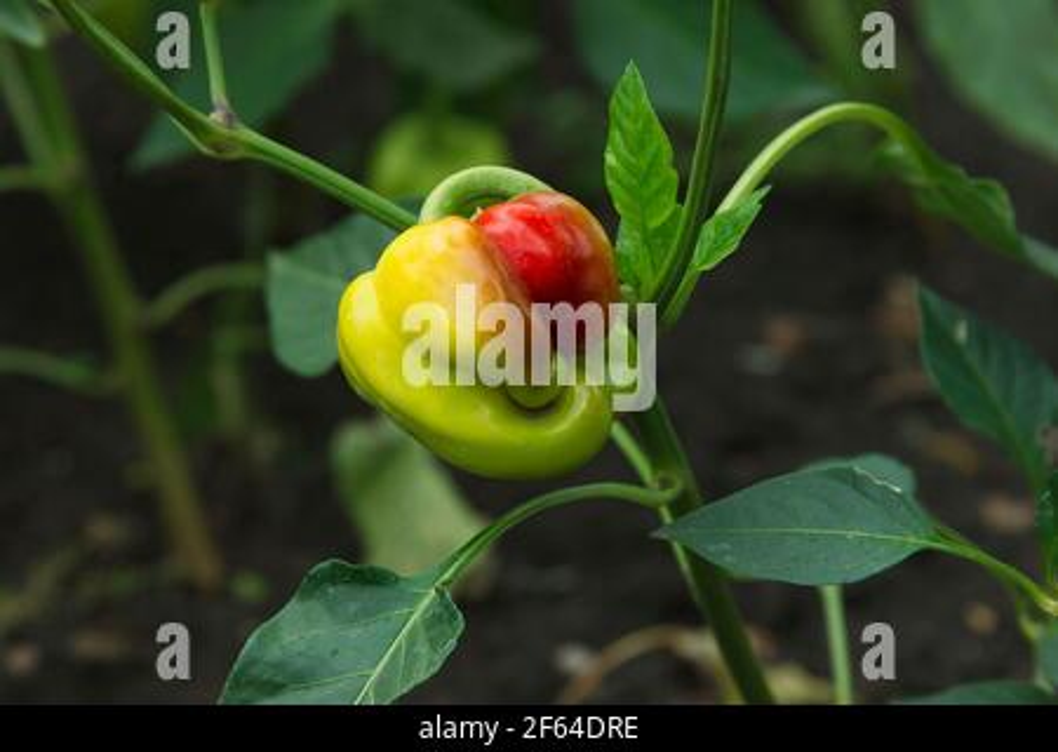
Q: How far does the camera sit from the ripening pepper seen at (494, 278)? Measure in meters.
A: 0.685
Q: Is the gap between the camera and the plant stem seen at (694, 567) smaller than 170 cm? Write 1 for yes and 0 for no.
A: 1
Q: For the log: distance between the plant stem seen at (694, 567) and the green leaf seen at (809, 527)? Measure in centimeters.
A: 7.5
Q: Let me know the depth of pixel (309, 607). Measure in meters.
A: 0.718
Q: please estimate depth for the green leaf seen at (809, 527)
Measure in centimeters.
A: 72.5
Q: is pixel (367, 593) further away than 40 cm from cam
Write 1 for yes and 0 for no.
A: 1
